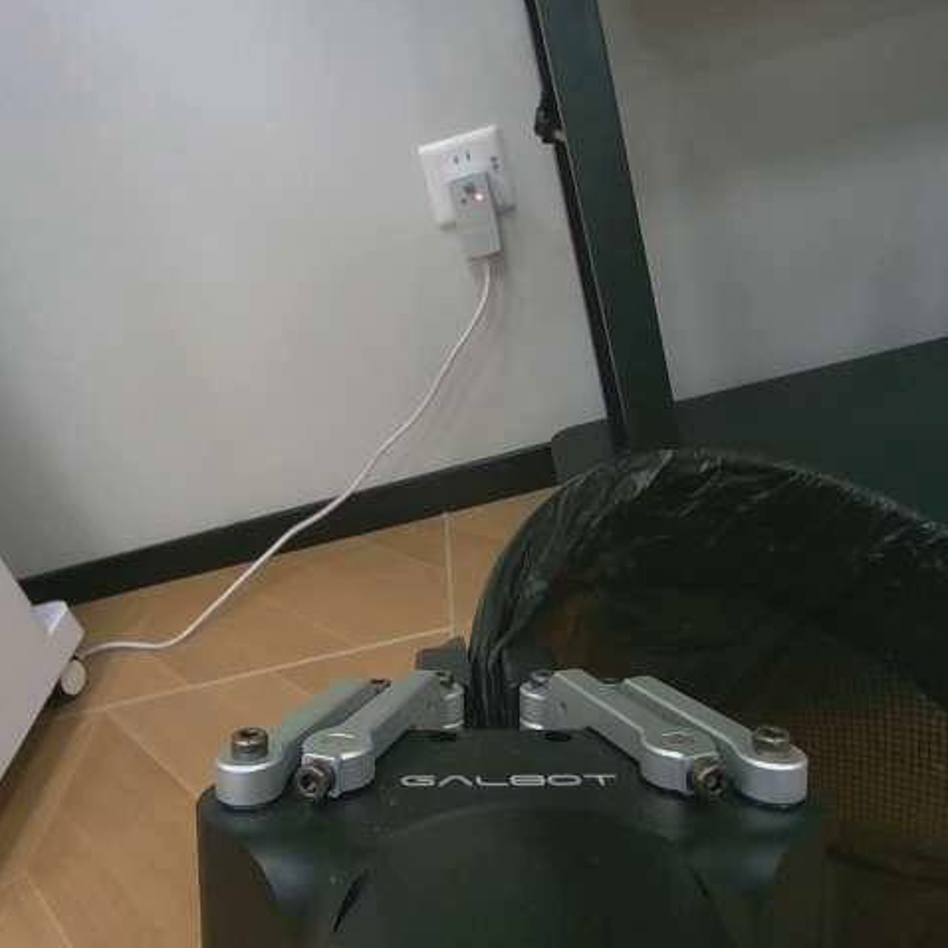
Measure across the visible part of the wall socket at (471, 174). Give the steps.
Actual span ≈ 8.7 cm
Edges: (426, 186), (507, 165)
Span in pixels = √((507 - 426)² + (186 - 165)²) = 84 px
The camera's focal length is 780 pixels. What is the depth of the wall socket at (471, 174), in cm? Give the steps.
Distance = focal length · actual span / span in pixels = 780 · 8.7 / 84 = 80.8 cm
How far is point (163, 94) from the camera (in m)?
0.78
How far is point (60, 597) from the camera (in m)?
1.08
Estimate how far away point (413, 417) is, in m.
0.94
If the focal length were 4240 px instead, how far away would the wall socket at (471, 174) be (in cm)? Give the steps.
Distance = focal length · actual span / span in pixels = 4240 · 8.7 / 84 = 439.1 cm
